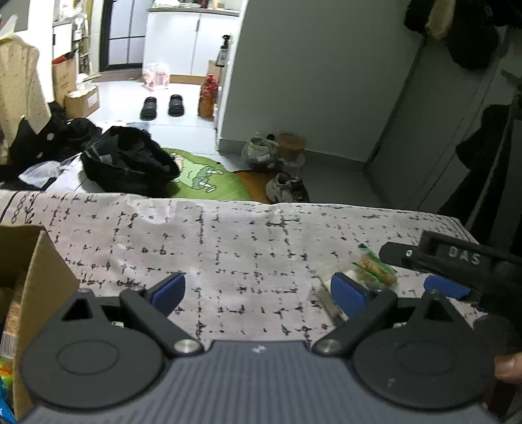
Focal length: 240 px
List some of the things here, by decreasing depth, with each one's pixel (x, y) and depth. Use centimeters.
1. clear plastic bag: [156, 76], 170.7 cm
2. cardboard box: [212, 69], 148.3 cm
3. black slipper: [176, 108], 142.6 cm
4. red plastic bottle: [208, 90], 136.3 cm
5. black slipper: [148, 112], 133.6 cm
6. cardboard box: [82, 102], 113.9 cm
7. clear plastic bag: [260, 154], 109.3 cm
8. green cartoon rug: [201, 177], 105.5 cm
9. sneaker: [284, 188], 95.0 cm
10. black bag: [125, 159], 77.0 cm
11. green snack packet: [368, 260], 23.8 cm
12. clear plastic bag: [364, 267], 23.6 cm

